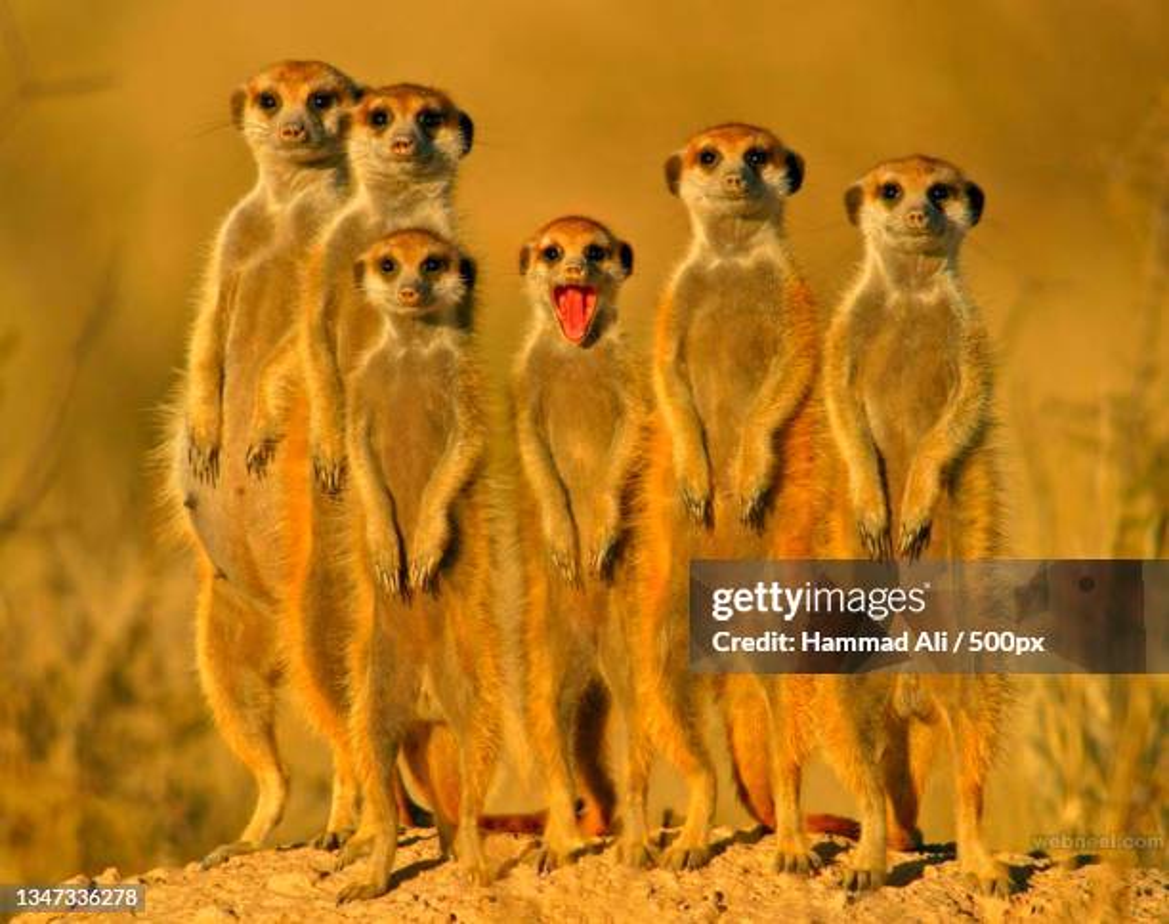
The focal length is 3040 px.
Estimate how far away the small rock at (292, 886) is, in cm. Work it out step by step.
Endpoints: (268, 880), (316, 890)
Real size ≈ 12.2 cm
Size in pixels = sqrt((316 - 268)^2 + (890 - 880)^2) = 49 px
Distance = focal length * real size / size in pixels = 3040 * 12.2 / 49 = 756.9 cm
